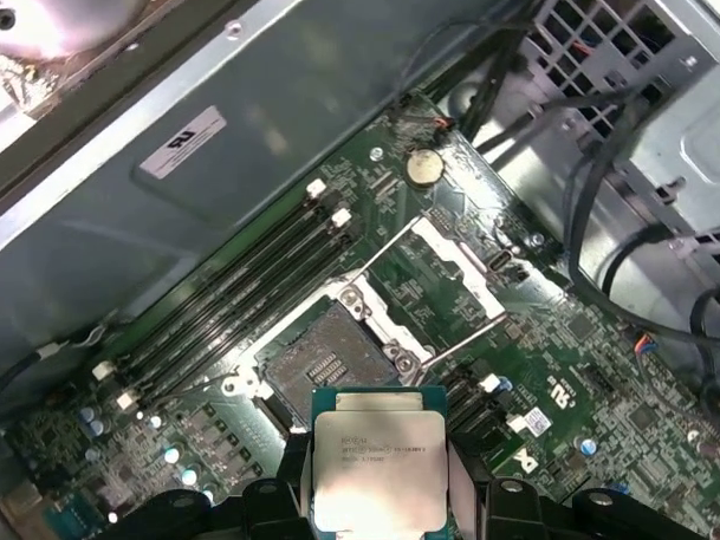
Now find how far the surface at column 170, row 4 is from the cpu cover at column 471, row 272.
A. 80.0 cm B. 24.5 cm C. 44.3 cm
B
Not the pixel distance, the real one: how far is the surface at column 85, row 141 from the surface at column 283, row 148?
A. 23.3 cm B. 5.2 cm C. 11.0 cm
C
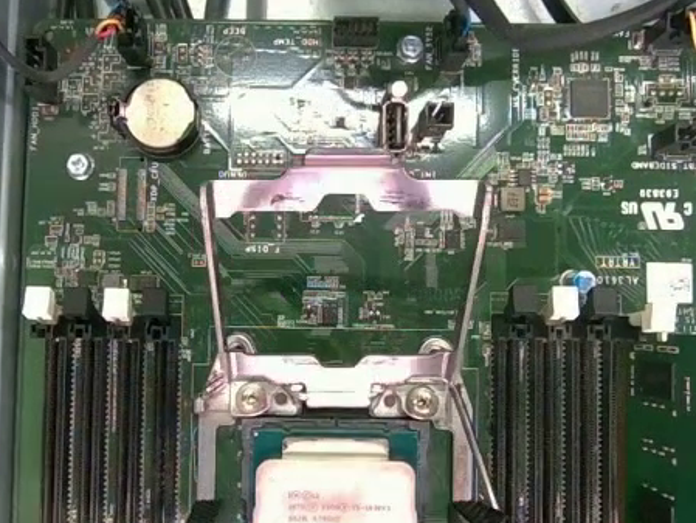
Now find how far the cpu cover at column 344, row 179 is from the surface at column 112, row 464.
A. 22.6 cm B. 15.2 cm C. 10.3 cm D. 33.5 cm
C
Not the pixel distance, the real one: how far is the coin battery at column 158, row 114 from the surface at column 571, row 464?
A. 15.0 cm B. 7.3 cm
A
